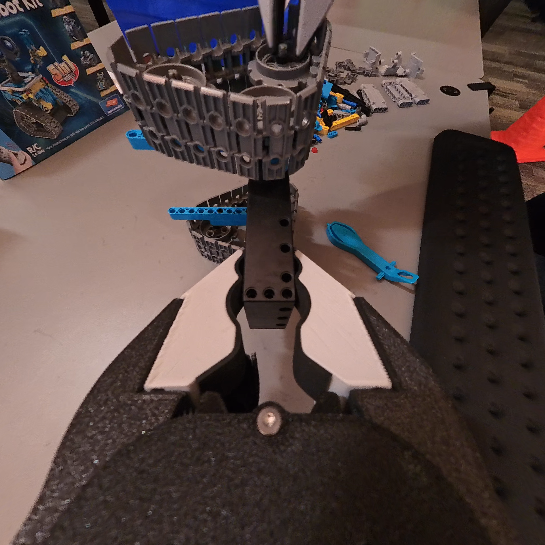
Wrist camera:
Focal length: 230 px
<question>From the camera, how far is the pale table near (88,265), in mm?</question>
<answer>217 mm</answer>
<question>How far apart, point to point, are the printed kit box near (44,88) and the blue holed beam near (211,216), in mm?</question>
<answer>275 mm</answer>
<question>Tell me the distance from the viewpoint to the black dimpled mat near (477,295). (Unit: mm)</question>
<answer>195 mm</answer>
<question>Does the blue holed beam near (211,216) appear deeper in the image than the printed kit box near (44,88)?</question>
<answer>no</answer>
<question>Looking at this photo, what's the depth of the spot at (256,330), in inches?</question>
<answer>7.7 in</answer>
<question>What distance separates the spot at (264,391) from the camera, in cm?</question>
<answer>17.4 cm</answer>
